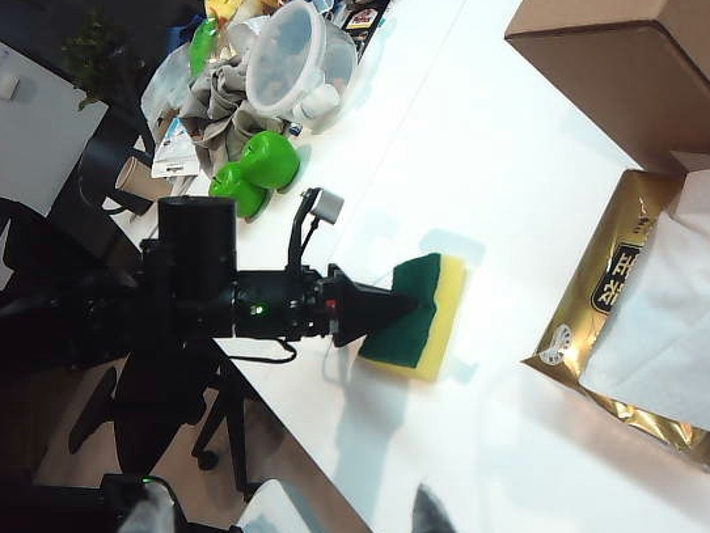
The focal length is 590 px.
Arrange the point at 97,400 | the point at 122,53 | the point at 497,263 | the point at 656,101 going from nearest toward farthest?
the point at 656,101 < the point at 497,263 < the point at 122,53 < the point at 97,400

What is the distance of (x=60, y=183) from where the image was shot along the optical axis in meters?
3.468

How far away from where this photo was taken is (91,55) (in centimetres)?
152.7

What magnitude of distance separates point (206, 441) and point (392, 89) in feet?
6.232

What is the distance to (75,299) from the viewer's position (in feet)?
1.387

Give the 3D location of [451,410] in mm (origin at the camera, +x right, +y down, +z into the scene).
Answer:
(73, 110, 455)

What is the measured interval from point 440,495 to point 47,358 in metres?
0.296

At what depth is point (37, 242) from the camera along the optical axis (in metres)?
1.529

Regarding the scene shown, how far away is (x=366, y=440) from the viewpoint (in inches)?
20.18

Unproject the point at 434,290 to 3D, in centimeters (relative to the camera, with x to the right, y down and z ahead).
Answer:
(6.7, 2.0, 50.3)

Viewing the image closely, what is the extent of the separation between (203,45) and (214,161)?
40.2 centimetres

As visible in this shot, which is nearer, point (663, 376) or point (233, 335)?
point (663, 376)

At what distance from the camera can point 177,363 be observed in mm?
1794

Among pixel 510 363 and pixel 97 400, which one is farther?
pixel 97 400

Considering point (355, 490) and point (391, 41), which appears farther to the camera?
point (391, 41)

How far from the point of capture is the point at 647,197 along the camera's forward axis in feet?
1.088

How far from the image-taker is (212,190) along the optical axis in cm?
88.5

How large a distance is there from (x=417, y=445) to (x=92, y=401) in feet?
4.577

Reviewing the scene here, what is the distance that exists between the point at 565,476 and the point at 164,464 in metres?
2.554

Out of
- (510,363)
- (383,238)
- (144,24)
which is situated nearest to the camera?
(510,363)

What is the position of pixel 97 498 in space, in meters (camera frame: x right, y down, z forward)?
(-0.212, 0.191, 0.492)

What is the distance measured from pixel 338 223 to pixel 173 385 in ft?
4.119

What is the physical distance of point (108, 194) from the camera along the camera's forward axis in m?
1.372
